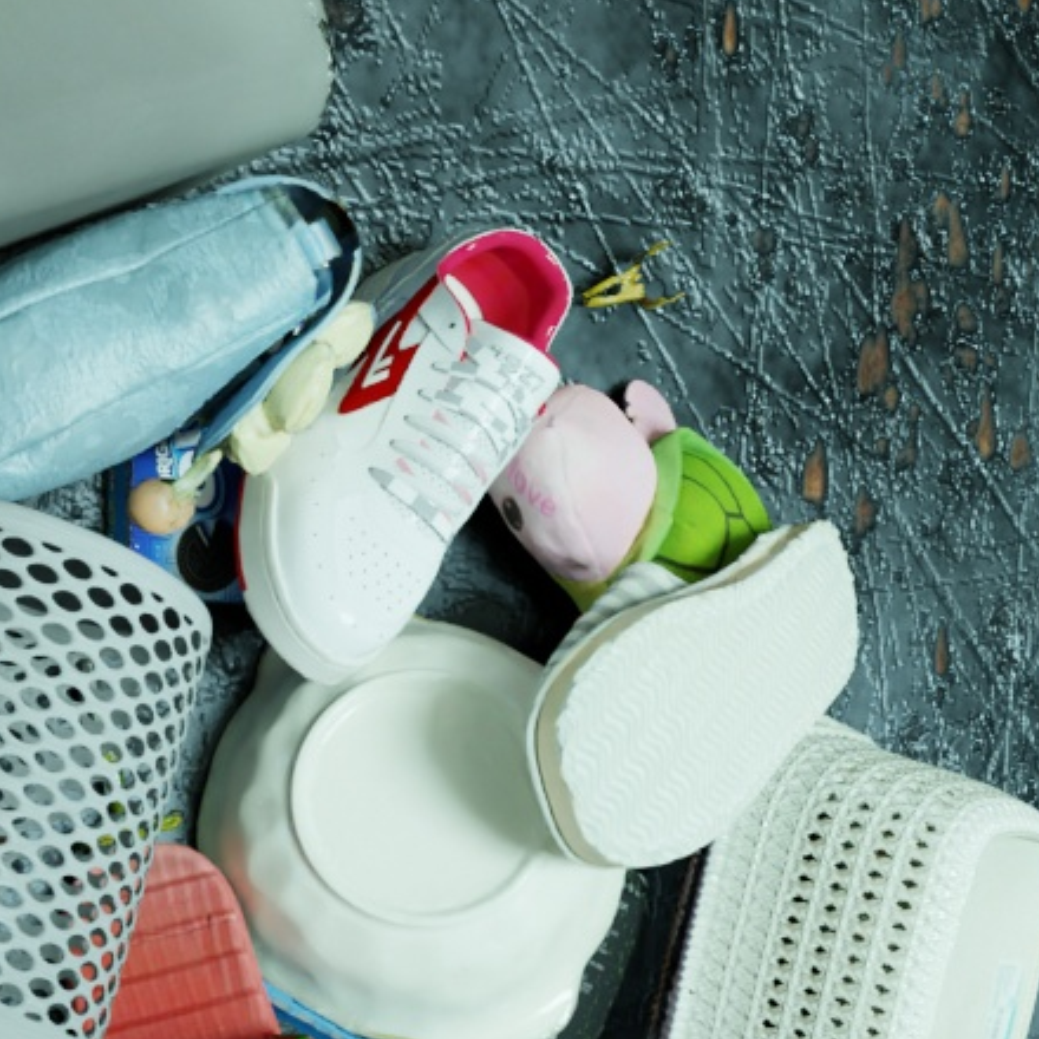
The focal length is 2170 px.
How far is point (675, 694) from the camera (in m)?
0.920
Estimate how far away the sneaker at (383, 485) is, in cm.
90.9
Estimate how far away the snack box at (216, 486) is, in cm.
92.8
